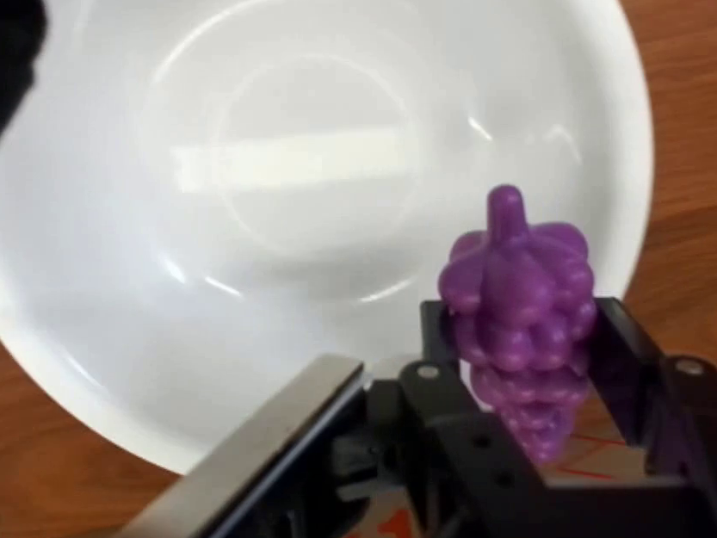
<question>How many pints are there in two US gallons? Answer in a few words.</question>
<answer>Sixteen pints</answer>
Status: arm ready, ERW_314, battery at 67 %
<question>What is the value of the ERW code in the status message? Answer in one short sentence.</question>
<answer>The value is ERW_314.</answer>
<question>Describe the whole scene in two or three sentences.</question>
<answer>A black gripper is holding a purple toy bunch of grapes over the edge of a large, shiny white bowl. The bowl sits on a brown wood-grain surface. Part of something with red markings shows near the bottom, behind the gripper.</answer>
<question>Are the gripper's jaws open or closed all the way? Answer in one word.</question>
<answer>Open</answer>
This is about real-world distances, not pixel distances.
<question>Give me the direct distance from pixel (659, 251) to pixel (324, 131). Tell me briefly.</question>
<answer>Around 15.3 centimetres, point to point.</answer>
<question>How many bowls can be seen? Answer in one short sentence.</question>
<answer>There is one bowl.</answer>
